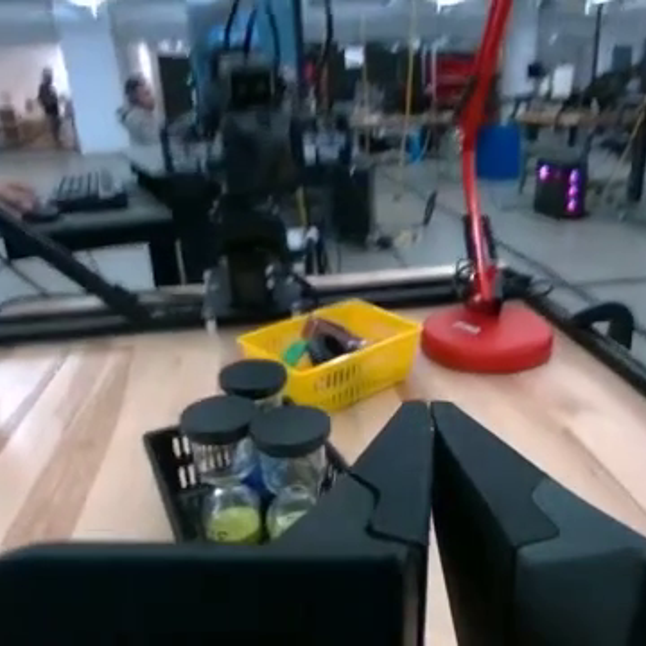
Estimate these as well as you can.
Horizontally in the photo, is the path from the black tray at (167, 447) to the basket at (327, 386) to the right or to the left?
Right.
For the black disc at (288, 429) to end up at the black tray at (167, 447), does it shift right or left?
Left.
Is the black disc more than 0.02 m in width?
Yes.
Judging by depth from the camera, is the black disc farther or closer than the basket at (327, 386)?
Closer.
